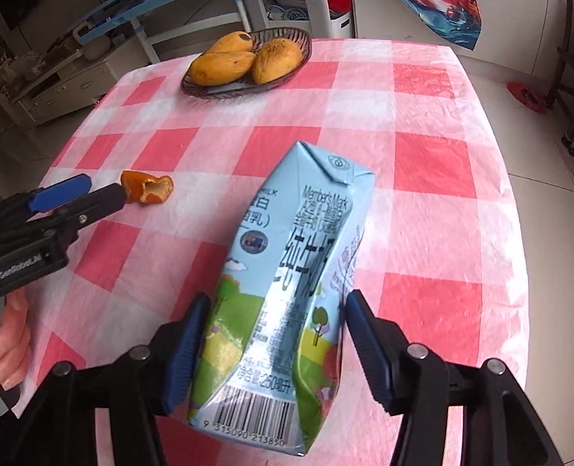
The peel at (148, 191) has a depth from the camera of 19.3 centimetres.
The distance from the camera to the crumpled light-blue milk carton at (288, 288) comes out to 9.5 centimetres.
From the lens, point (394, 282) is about 13.5 centimetres away.
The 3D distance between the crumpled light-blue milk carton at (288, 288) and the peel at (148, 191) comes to 15.2 centimetres.
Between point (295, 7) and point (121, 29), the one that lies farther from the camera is point (121, 29).
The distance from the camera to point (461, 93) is 19.5 centimetres.
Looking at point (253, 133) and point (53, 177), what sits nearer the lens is point (253, 133).
